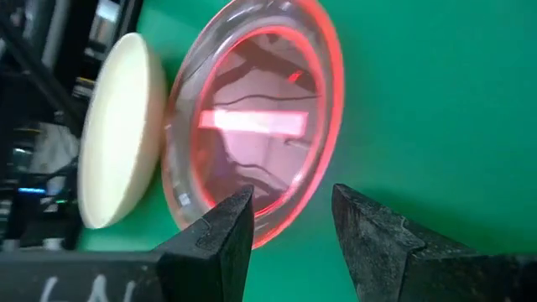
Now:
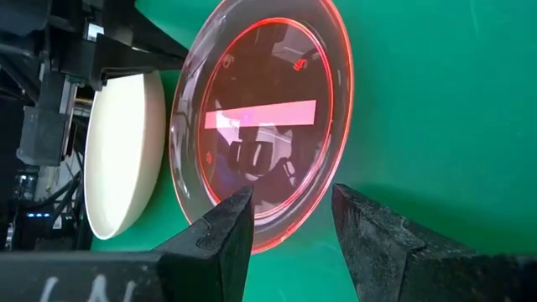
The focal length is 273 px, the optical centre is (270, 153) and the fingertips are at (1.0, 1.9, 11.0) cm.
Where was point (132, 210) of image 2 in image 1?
[125, 203]
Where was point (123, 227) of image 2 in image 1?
[117, 218]
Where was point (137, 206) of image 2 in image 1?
[131, 199]
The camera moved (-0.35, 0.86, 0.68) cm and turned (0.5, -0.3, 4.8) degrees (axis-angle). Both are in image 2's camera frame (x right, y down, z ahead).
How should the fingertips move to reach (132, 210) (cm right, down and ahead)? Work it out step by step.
Match in image 1: (125, 203)
Lens distortion: small
With the camera's turn undone = (125, 203) rotated by (-0.5, 0.3, -4.8) degrees = (131, 217)
Shift in y = 217 − 210 = 7 px, too small to triangulate
Estimated depth ≈ 24.5 cm
Right of the camera ≈ -12.6 cm
Down from the camera ≈ 5.2 cm
Offset = (right, down, depth) − fingertips = (-12.6, 5.2, 24.5) − (1.0, 1.9, 11.0) = (-13.6, 3.3, 13.5) cm
Between the fingers? no
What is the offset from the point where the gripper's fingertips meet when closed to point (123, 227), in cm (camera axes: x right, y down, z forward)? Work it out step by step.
Match in image 1: (117, 218)
Lens distortion: small
With the camera's turn undone = (117, 218) rotated by (-0.5, 0.3, -4.8) degrees = (125, 233)
Shift in y = 233 − 227 = 6 px, too small to triangulate
Estimated depth ≈ 25.5 cm
Right of the camera ≈ -13.9 cm
Down from the camera ≈ 7.0 cm
Offset = (right, down, depth) − fingertips = (-13.9, 7.0, 25.5) − (1.0, 1.9, 11.0) = (-14.9, 5.1, 14.5) cm
Between the fingers? no
